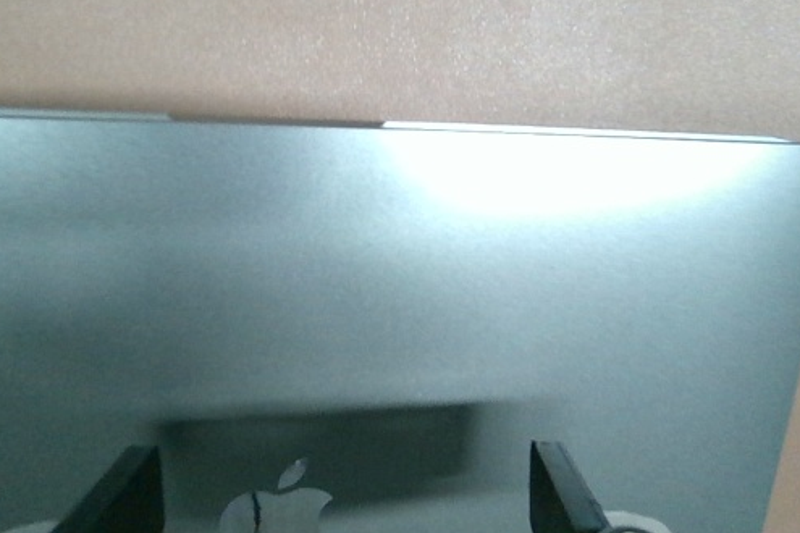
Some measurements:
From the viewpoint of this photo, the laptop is 6.6 inches away.
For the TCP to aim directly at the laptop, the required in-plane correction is 0.1 inches left and 1.4 inches up.
